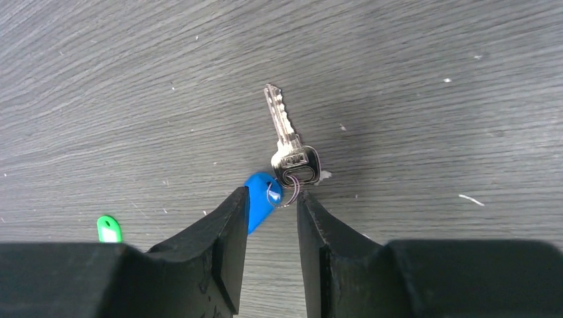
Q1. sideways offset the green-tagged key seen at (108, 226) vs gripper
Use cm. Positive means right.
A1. -13.2

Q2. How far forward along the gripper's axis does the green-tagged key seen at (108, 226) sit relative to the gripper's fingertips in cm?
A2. 2.5

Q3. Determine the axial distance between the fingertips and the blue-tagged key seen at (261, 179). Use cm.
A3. 0.8

